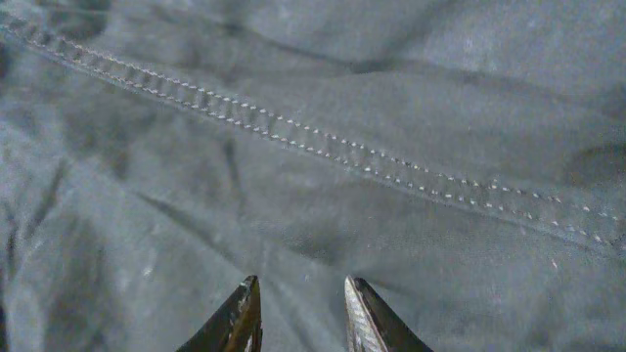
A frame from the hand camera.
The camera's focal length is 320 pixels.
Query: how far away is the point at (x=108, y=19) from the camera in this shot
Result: About 16.0 centimeters.
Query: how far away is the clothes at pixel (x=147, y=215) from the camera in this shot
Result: About 15.8 centimeters.
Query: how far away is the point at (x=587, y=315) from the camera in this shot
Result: About 10.8 centimeters.
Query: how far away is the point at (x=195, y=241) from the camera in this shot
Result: About 15.2 centimeters.
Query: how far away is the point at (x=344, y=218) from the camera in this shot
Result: About 13.1 centimeters.
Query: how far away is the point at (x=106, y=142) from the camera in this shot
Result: About 16.3 centimeters.
